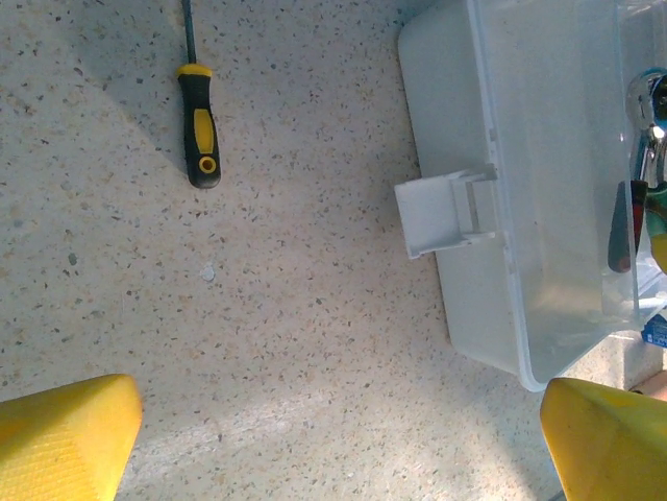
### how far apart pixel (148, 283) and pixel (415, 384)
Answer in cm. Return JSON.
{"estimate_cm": 20.6}

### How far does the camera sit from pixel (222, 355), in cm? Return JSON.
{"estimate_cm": 22.8}

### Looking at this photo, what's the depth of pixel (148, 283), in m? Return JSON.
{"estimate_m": 0.206}

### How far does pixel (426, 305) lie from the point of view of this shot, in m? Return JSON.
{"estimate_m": 0.310}

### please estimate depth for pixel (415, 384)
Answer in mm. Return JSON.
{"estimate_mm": 308}

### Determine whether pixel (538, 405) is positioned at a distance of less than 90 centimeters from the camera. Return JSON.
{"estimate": true}

